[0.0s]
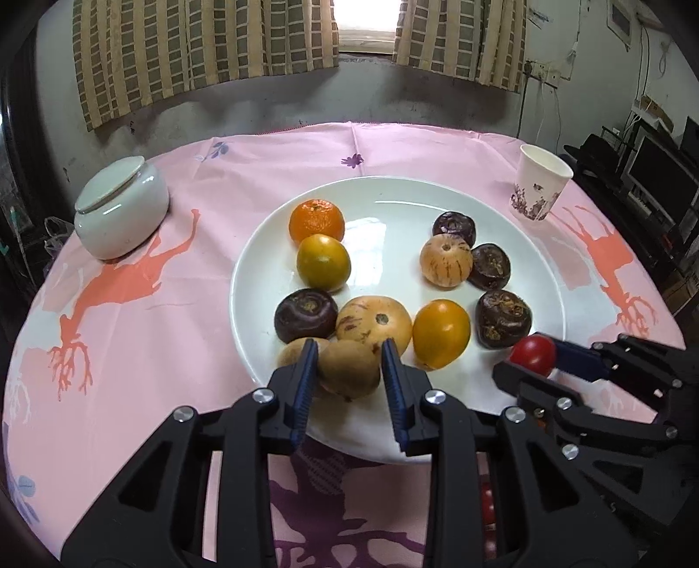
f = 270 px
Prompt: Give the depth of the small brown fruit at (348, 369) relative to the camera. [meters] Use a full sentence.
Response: The z-distance from the camera to the small brown fruit at (348, 369) is 0.100 metres.

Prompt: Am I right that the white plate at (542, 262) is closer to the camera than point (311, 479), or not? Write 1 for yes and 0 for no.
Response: 0

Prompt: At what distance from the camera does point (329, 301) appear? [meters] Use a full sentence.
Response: The camera depth at point (329, 301) is 0.169 metres.

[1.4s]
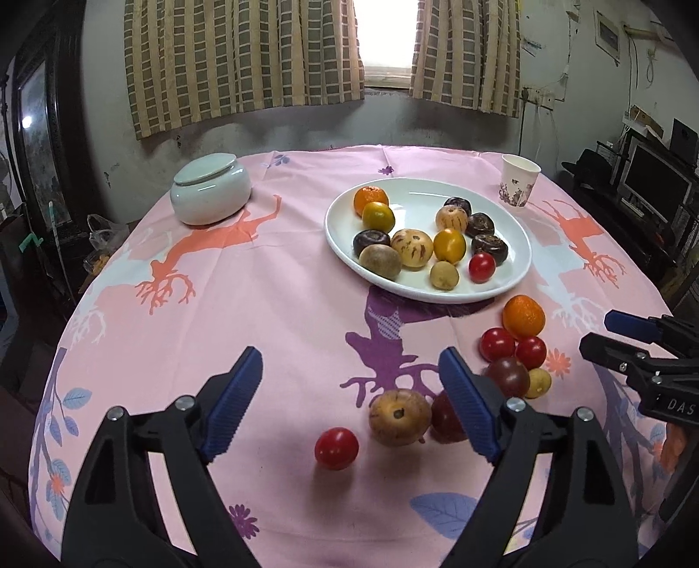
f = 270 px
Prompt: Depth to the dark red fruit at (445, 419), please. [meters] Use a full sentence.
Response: Along the camera's viewing axis, the dark red fruit at (445, 419) is 0.147 metres out.

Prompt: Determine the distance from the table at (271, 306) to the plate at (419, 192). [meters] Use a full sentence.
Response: The distance separating the table at (271, 306) and the plate at (419, 192) is roughly 0.277 metres.

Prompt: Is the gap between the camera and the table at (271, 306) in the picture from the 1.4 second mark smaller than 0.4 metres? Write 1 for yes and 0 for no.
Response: 1

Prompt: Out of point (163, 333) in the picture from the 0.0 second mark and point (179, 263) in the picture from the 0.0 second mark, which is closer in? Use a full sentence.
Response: Comparing how far point (163, 333) in the picture from the 0.0 second mark and point (179, 263) in the picture from the 0.0 second mark are from the camera, the nearer is point (163, 333) in the picture from the 0.0 second mark.

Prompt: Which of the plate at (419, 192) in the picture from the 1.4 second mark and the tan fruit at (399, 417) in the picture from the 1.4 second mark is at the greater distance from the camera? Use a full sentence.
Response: Comparing the plate at (419, 192) in the picture from the 1.4 second mark with the tan fruit at (399, 417) in the picture from the 1.4 second mark, the object at greater depth is the plate.

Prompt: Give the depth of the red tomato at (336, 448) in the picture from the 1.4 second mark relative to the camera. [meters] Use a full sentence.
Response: The distance from the camera to the red tomato at (336, 448) in the picture from the 1.4 second mark is 0.140 metres.

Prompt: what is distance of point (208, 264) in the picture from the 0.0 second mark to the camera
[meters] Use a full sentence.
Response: The photo places point (208, 264) in the picture from the 0.0 second mark at a depth of 0.220 metres.

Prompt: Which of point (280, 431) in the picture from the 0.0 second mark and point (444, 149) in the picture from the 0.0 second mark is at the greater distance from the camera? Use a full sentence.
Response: From the camera's viewpoint, the farther of point (280, 431) in the picture from the 0.0 second mark and point (444, 149) in the picture from the 0.0 second mark is point (444, 149) in the picture from the 0.0 second mark.

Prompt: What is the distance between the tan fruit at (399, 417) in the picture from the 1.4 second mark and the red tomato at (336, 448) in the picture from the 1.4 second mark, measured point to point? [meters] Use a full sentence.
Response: The direct distance between the tan fruit at (399, 417) in the picture from the 1.4 second mark and the red tomato at (336, 448) in the picture from the 1.4 second mark works out to 0.044 metres.

